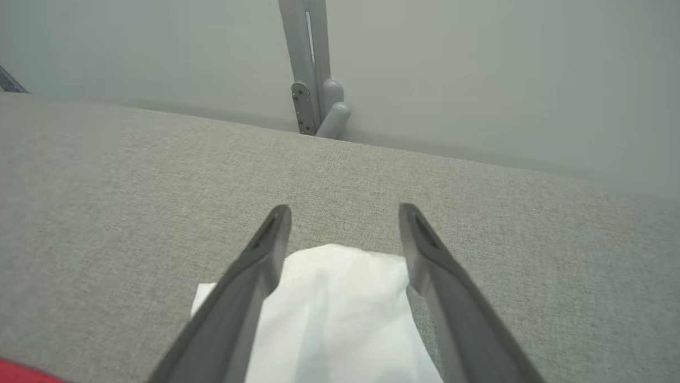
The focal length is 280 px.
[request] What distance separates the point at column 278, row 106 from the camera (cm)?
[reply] 58.7 centimeters
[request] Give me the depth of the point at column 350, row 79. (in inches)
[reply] 19.9 inches
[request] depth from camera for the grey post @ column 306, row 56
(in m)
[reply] 0.484 meters
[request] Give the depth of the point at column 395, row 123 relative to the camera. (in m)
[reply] 0.556 meters
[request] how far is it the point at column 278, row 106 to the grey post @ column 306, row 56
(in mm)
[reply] 138 millimeters
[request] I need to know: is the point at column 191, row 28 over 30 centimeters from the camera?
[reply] Yes
